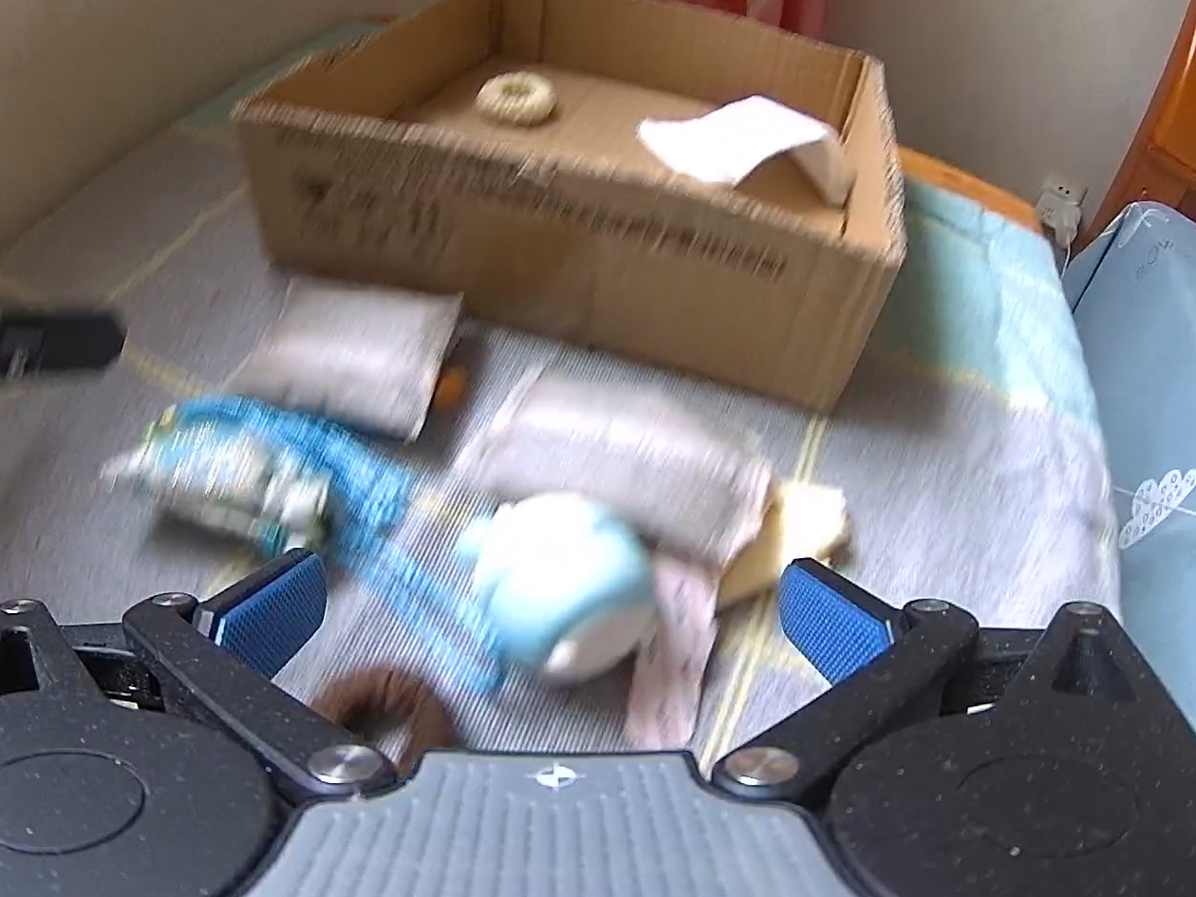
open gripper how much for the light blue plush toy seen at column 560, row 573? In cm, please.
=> 4
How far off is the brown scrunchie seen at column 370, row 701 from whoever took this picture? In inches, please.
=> 7
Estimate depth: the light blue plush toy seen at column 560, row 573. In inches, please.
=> 7
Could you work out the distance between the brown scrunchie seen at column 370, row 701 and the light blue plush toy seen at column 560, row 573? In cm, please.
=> 6
